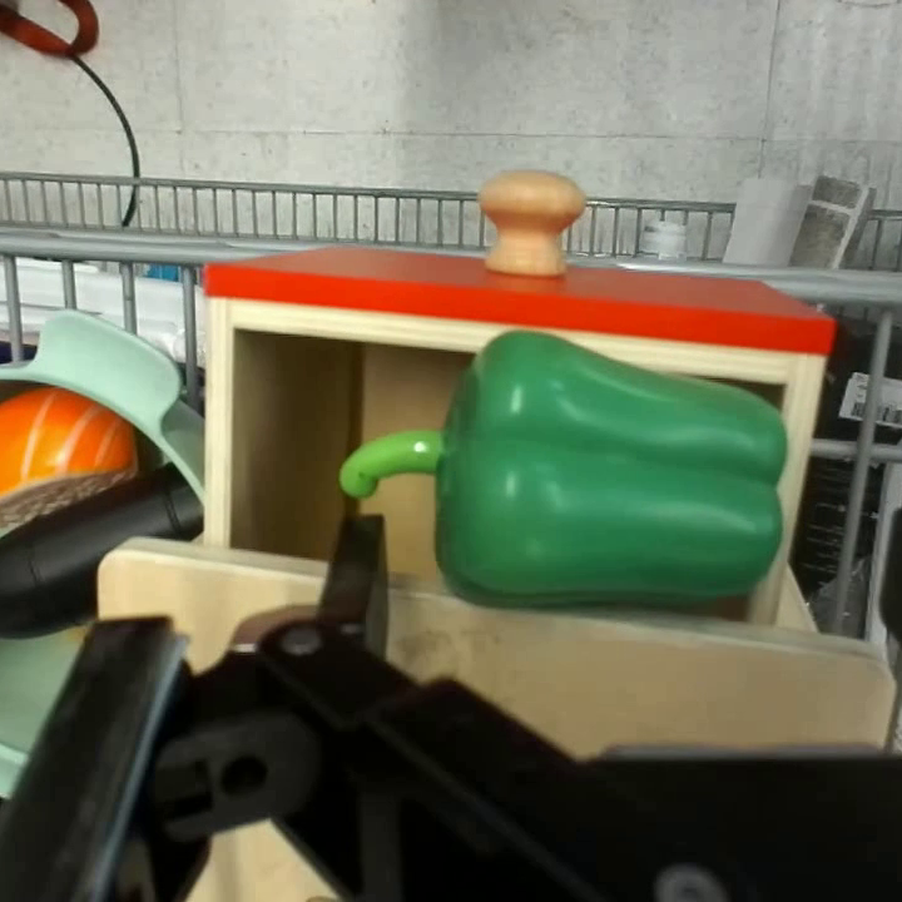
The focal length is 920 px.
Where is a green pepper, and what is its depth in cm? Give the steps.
Pixel: (606, 461)
Edge pixels: (554, 605), (570, 343)
Size in pixels = √((570 − 554)² + (605 − 343)²) = 262 px
Real size ≈ 4.3 cm
Distance = focal length × real size ÷ size in pixels = 920 × 4.3 ÷ 262 = 15.1 cm
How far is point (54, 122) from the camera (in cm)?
99.3
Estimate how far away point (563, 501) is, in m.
0.140
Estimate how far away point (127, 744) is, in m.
0.094
